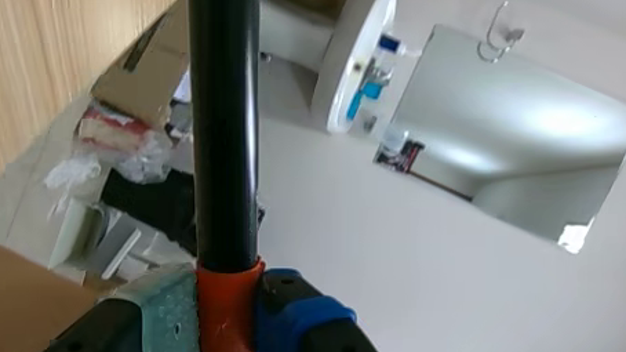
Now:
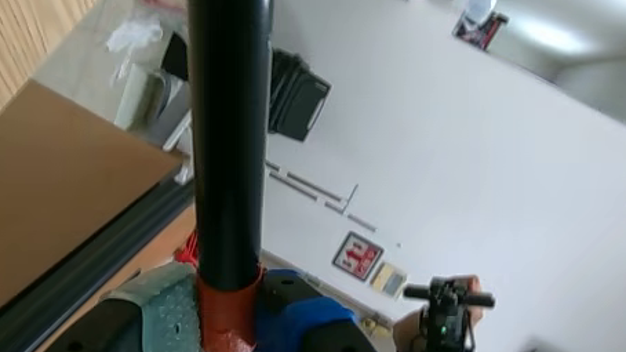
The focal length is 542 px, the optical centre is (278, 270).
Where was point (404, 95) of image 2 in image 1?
[334, 217]
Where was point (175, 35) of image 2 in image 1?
[113, 169]
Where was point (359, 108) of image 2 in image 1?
[293, 230]
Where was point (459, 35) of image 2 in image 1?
[380, 161]
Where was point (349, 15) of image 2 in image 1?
[278, 148]
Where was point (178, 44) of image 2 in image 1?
[116, 179]
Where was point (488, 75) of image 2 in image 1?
[409, 196]
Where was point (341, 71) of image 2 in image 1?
[274, 197]
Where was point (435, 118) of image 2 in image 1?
[364, 236]
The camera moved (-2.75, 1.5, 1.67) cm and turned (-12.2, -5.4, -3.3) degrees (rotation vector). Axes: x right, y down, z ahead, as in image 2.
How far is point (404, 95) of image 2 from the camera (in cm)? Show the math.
In image 1: (334, 217)
Lens distortion: small
Without the rotation = (334, 217) rotated by (12.2, 5.4, 3.3) degrees = (397, 99)
Shift in x = 397 - 404 = -7 px, too small to triangulate
Estimated depth: about 213.1 cm
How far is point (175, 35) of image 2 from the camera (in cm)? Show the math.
In image 1: (113, 169)
Lens distortion: small
Without the rotation = (113, 169) rotated by (12.2, 5.4, 3.3) degrees = (168, 38)
Shift in x = 168 - 175 = -7 px, too small to triangulate
Estimated depth: about 193.7 cm
